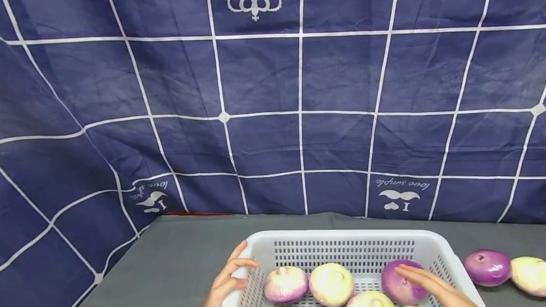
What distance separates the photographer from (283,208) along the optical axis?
74.3 centimetres

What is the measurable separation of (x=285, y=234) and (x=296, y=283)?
9.4 centimetres

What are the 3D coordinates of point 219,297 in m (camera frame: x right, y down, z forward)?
(-0.074, 0.220, 0.405)

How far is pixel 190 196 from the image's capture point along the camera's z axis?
75.9 cm

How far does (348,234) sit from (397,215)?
0.241 metres

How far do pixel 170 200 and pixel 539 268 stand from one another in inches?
31.04

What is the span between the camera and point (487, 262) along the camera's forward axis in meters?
0.462

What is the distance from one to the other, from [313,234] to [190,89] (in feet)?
1.224

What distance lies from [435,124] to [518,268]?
32.1 centimetres

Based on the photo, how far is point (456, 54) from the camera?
1.688ft

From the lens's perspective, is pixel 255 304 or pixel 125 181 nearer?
pixel 255 304

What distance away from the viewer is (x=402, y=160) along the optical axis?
617 mm

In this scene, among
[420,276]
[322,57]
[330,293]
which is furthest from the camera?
[322,57]

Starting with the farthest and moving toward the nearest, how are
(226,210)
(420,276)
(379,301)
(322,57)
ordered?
(226,210) → (322,57) → (379,301) → (420,276)

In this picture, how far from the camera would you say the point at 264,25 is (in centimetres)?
55.7

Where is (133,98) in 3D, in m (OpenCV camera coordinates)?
(-0.262, -0.111, 0.630)

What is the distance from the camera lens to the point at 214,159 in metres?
0.685

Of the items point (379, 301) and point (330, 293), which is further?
point (330, 293)

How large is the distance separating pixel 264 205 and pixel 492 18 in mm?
606

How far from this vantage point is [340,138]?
63.2cm

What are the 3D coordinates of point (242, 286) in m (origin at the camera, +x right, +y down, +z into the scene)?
(-0.045, 0.216, 0.427)

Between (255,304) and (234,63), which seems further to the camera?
(234,63)

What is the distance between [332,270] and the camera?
18.76 inches
